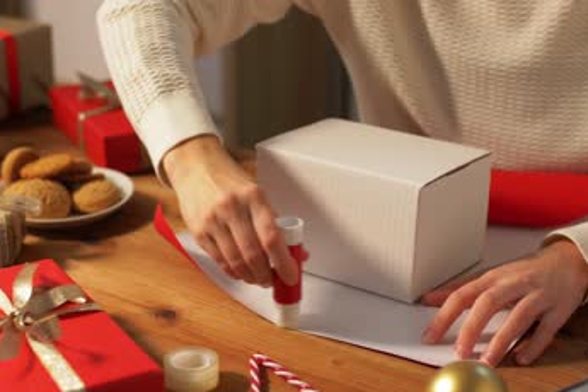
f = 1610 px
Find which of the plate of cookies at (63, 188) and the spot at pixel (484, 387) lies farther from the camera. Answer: the plate of cookies at (63, 188)
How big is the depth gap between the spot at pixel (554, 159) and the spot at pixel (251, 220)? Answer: 0.36 m
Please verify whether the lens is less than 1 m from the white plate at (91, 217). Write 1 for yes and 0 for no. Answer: 0
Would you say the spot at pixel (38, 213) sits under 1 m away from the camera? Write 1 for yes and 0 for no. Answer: 0
